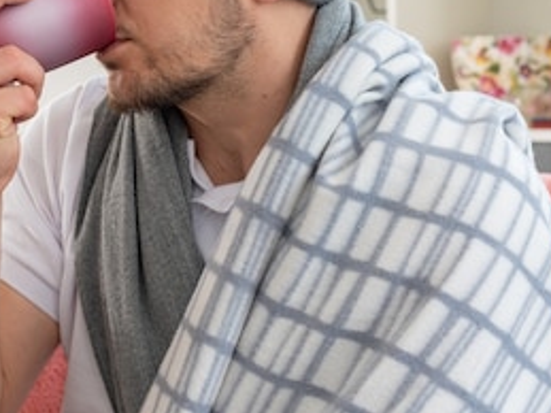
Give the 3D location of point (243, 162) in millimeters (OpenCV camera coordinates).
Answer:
(-30, -41, 1691)

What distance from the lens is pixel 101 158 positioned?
5.73 ft

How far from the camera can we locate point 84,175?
1745 millimetres

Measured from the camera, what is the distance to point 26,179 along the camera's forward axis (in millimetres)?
1776

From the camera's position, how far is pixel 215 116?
1652 mm

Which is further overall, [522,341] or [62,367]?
[62,367]

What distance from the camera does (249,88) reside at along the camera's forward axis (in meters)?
1.64

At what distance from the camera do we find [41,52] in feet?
4.82

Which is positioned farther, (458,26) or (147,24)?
(458,26)

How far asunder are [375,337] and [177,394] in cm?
17

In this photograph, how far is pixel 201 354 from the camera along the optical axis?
4.96 feet

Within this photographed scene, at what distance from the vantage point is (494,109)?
157 cm

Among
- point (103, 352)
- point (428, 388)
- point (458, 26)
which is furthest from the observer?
point (458, 26)

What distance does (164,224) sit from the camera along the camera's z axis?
166 cm

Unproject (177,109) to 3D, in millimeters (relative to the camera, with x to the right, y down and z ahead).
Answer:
(-92, -91, 1702)

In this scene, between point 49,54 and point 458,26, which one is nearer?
point 49,54

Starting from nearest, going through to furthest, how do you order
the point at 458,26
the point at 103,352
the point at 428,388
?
the point at 428,388, the point at 103,352, the point at 458,26

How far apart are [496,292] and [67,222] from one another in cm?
47

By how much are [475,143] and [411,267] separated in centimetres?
12

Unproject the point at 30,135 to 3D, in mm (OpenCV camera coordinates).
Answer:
(-245, -71, 1807)

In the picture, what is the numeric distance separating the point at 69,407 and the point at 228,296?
0.32m

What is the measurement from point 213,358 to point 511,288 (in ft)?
0.83

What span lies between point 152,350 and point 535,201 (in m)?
0.38
